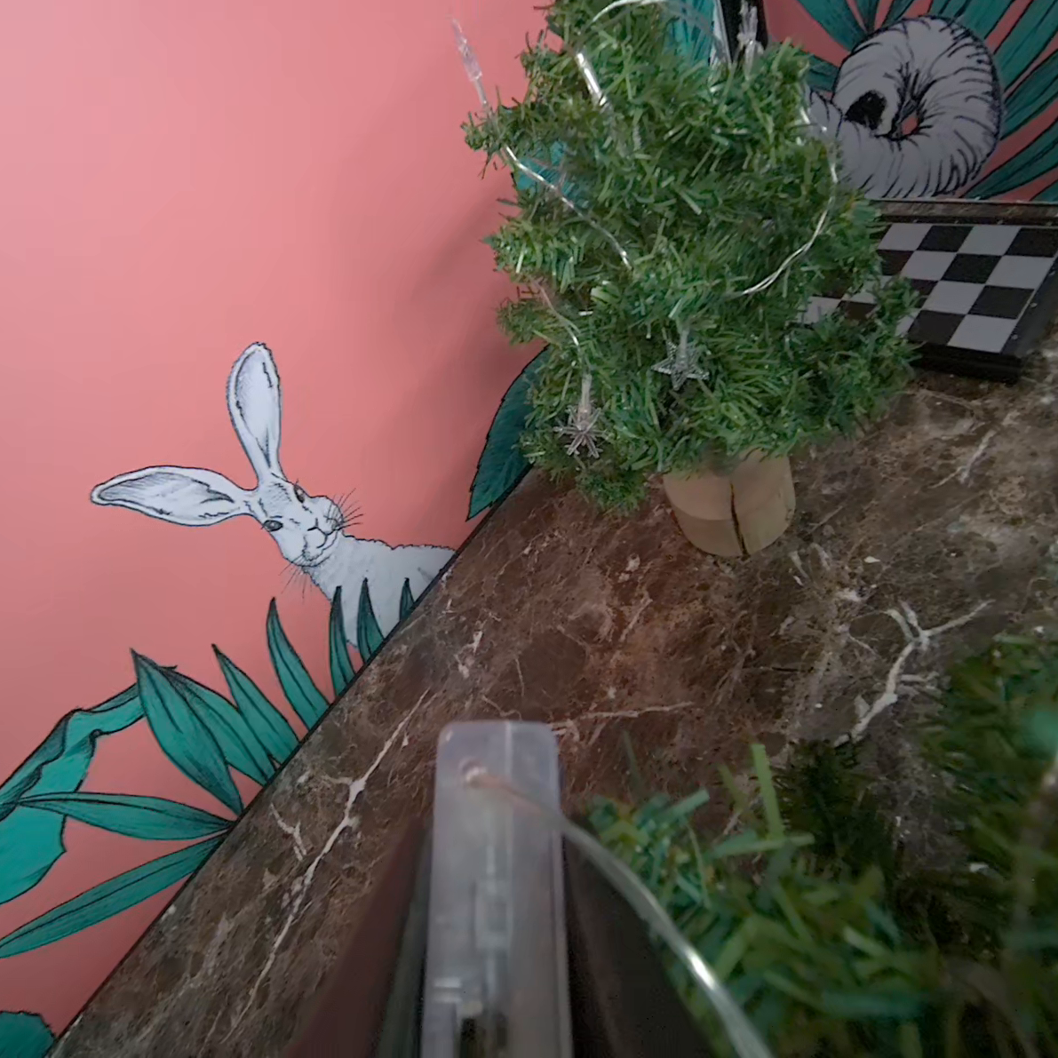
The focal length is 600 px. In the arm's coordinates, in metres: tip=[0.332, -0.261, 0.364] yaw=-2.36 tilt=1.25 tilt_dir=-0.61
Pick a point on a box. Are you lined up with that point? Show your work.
Box: pixel (492, 878)
Spot straight below the gripper: (494, 847)
Gap right in the picture ≈ 0.008 m
Gap up in the picture ≈ -0.008 m
Picture right, in the arm's axes = (cos(yaw), sin(yaw)) = (cos(-2.36), sin(-2.36)) = (-0.710, -0.704)
Picture up, in the arm's axes = (-sin(yaw), cos(yaw)) = (0.704, -0.710)
Move = gap right × picture right + gap up × picture up = 0.008 × (-0.710, -0.704) + (-0.008) × (0.704, -0.710) = (-0.011, 0.000) m
Target = tip + move = (0.332, -0.261) + (-0.011, 0.000) = (0.321, -0.261) m
Length of the move = √((-0.011)² + 0.000²) = 0.011 m
Lined up (within 0.02 m)? 0.011 < 0.02, so yes
